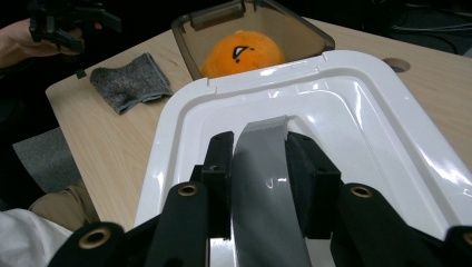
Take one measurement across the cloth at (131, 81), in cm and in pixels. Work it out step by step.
Actual span ≈ 12.6 cm
Edges: (99, 94), (161, 71)
Apparent span = √((161 − 99)² + (94 − 71)²) = 66 px
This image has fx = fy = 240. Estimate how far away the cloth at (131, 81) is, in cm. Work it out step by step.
Depth = focal length × actual span ÷ apparent span = 240 × 12.6 ÷ 66 = 45.8 cm
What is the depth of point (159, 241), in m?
0.051
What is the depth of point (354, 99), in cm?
16.6
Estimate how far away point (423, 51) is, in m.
0.443
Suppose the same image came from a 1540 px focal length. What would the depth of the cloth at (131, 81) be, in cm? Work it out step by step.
Depth = focal length × actual span ÷ apparent span = 1540 × 12.6 ÷ 66 = 294.0 cm
